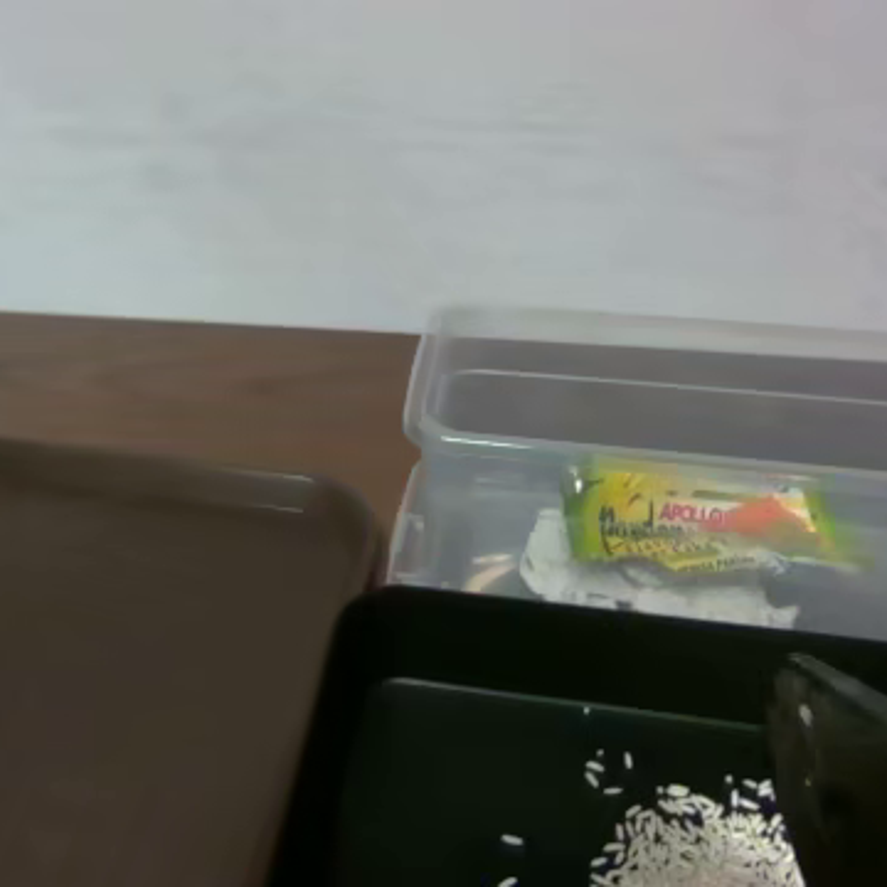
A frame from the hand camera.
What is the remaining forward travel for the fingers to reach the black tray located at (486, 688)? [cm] 17.3
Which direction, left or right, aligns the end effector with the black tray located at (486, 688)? right
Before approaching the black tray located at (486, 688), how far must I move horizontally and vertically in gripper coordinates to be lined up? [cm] 5.0 right and 14.7 down
